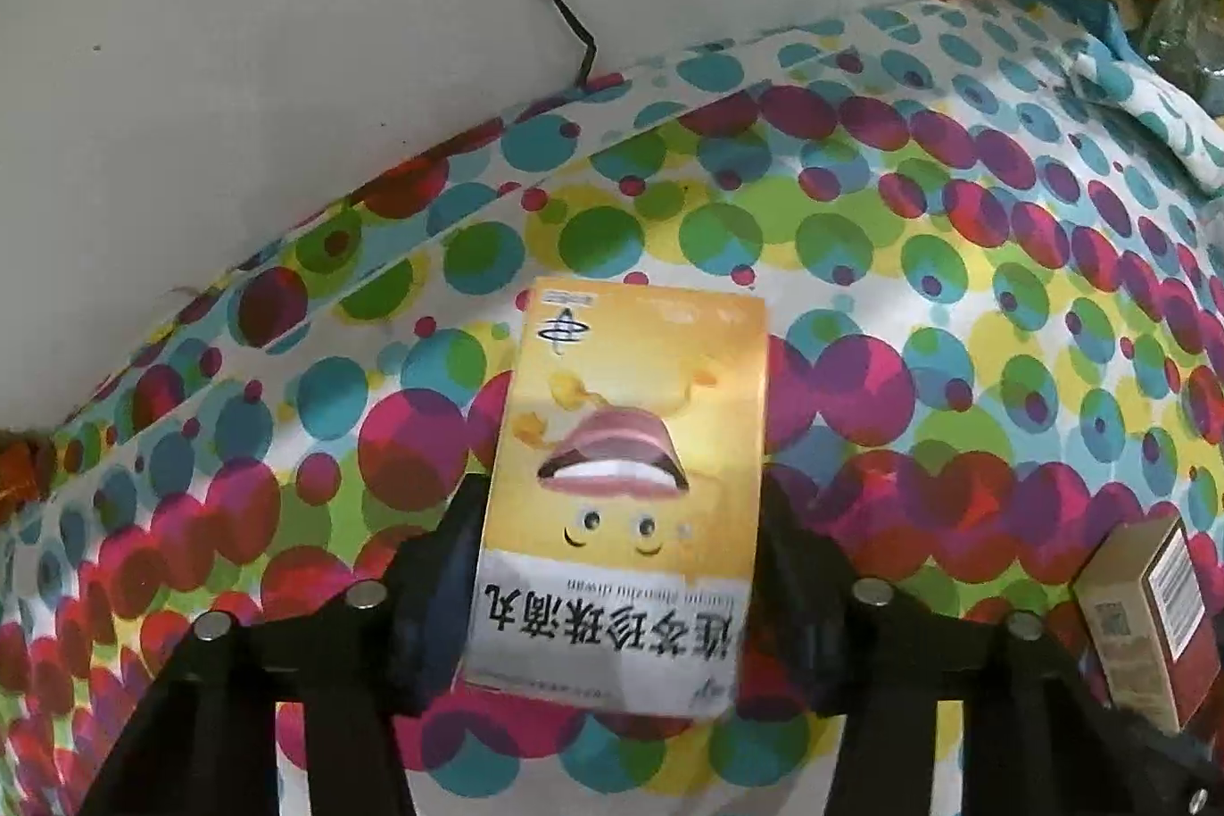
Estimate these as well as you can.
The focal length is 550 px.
> Estimate the yellow box at (x=623, y=500)'s real width, not how big it looks in the image. Answer in centimeters. Digits only.
5.2
> Tell me how far into the scene the yellow box at (x=623, y=500) sits, measured from the camera. Answer in centimeters. Digits only.
10.1
